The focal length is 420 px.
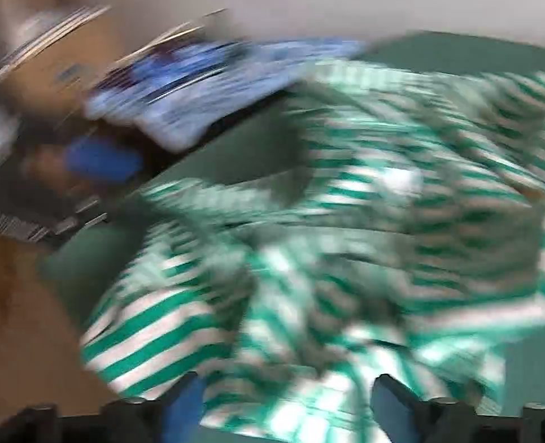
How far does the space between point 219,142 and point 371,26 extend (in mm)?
452

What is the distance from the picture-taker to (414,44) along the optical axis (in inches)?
28.84

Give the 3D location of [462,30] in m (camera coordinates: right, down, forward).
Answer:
(0.331, -0.359, 0.650)

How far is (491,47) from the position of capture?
640 mm

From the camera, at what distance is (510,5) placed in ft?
1.824

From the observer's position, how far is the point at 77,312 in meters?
0.364

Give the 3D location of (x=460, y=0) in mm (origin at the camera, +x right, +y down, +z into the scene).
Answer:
(317, -404, 618)

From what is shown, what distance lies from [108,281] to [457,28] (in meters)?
0.693

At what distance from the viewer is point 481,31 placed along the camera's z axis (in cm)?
62.5

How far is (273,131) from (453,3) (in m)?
0.426

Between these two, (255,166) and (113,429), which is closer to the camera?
(113,429)

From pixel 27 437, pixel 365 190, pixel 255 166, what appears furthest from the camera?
pixel 255 166

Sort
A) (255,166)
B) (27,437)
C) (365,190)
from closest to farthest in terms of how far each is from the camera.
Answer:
(27,437) < (365,190) < (255,166)

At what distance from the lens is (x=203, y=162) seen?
53.3cm

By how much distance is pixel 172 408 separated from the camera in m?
0.093

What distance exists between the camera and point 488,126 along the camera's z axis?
1.216ft

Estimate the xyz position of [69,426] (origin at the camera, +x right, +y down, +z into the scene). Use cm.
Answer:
(-4.4, 4.2, 7.4)

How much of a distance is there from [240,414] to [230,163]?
1.156 ft

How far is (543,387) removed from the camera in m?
0.184

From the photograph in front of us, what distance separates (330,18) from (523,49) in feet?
1.350

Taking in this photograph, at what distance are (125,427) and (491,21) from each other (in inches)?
30.30
